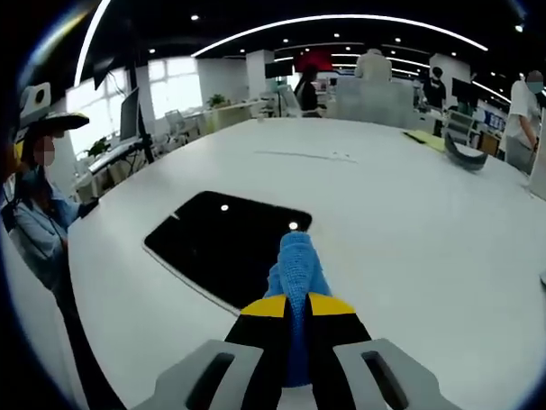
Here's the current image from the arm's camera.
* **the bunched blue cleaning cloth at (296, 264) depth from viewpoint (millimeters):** 121
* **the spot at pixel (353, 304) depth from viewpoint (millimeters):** 146
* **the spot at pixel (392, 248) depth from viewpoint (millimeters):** 191
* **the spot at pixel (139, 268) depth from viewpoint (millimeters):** 210
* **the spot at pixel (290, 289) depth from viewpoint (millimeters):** 106
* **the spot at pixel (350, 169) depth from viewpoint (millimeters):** 375
